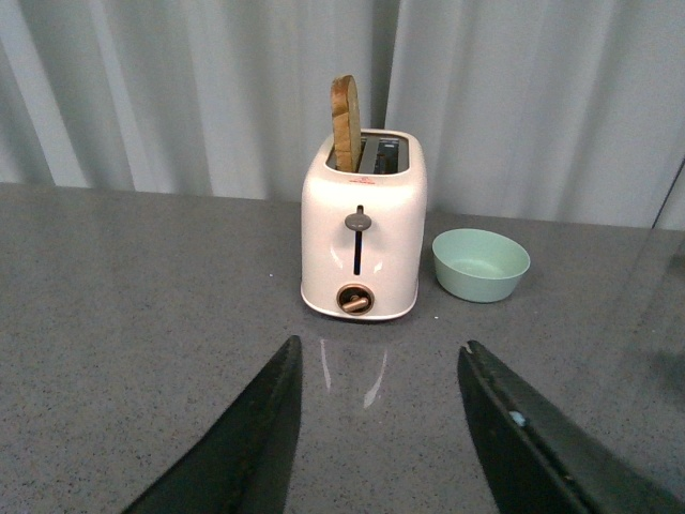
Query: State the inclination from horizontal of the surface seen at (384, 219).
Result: 83°
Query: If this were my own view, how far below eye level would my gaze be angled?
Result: 30°
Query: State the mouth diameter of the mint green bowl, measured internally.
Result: 12.0 cm
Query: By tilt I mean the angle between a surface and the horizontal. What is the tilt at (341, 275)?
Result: 88°
